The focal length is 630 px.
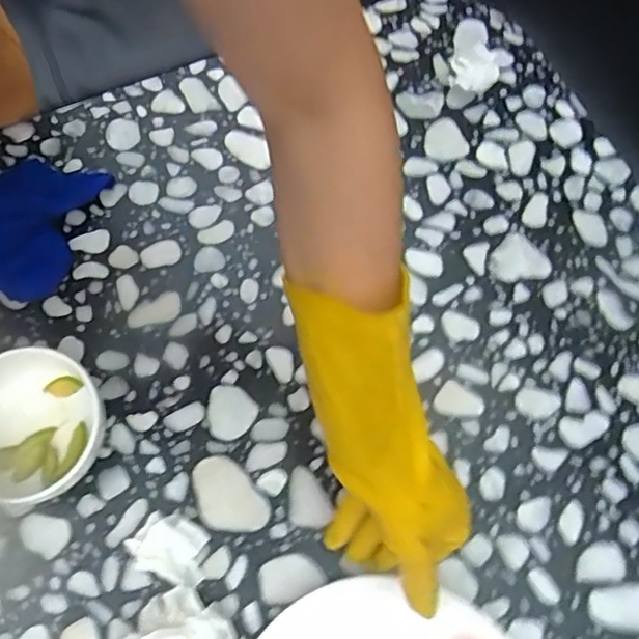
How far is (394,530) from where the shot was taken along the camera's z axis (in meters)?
0.390

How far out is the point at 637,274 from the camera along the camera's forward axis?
1.972ft

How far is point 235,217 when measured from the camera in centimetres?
59.4

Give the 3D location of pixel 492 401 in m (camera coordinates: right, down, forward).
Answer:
(0.141, 0.067, 0.550)

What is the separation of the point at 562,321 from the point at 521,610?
0.778 ft

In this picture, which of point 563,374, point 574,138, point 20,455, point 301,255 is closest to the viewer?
point 301,255

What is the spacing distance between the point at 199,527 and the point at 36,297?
251mm

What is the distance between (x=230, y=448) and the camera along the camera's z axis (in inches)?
20.48

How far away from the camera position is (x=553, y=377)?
1.843 feet

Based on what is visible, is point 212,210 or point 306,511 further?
point 212,210

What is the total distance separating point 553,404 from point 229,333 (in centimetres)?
27.7

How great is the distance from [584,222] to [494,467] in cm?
25.1

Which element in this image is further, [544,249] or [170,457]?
[544,249]

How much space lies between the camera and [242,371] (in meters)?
0.544

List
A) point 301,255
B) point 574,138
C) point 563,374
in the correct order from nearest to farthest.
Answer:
point 301,255
point 563,374
point 574,138

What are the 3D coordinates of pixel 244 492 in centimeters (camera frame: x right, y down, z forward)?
(-6.1, 13.7, 51.0)

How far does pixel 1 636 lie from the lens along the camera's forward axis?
463mm

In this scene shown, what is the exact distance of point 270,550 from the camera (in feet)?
1.631

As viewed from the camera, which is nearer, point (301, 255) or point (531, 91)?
point (301, 255)

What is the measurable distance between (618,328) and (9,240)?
1.805 ft

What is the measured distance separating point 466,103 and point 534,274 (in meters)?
0.198

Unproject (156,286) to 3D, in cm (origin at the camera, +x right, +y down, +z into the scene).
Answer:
(-15.0, -3.0, 56.5)

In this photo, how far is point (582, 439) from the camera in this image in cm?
54.9
